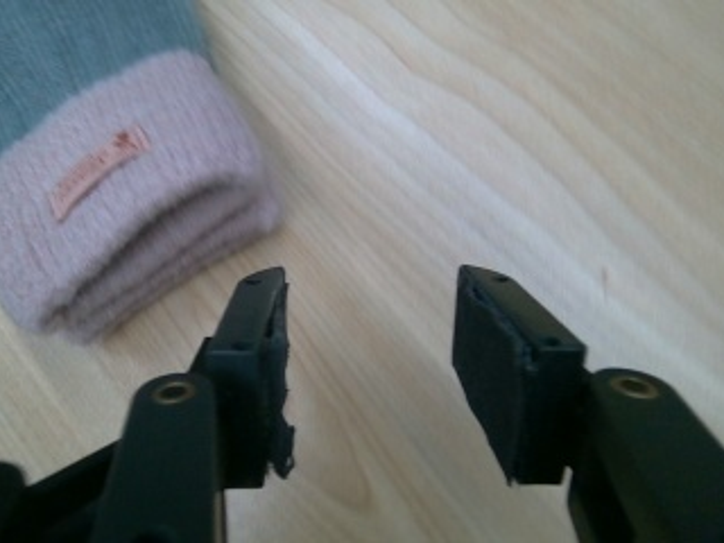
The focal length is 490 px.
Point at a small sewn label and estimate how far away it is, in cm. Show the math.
Pixel: (127, 143)
Opposite edges: (52, 206), (142, 131)
Size in the image = sqrt((142 - 52)^2 + (206 - 131)^2) = 117 px
Real size: about 3.1 cm
Depth = focal length * real size / size in the image = 490 * 3.1 / 117 = 13.0 cm
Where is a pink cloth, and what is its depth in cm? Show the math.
Pixel: (179, 202)
Opposite edges: (60, 110), (168, 285)
Size in the image = sqrt((168 - 60)^2 + (285 - 110)^2) = 206 px
Real size: about 5.8 cm
Depth = focal length * real size / size in the image = 490 * 5.8 / 206 = 13.8 cm
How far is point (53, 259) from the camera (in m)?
0.126
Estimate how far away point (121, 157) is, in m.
0.130
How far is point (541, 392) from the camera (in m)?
0.072
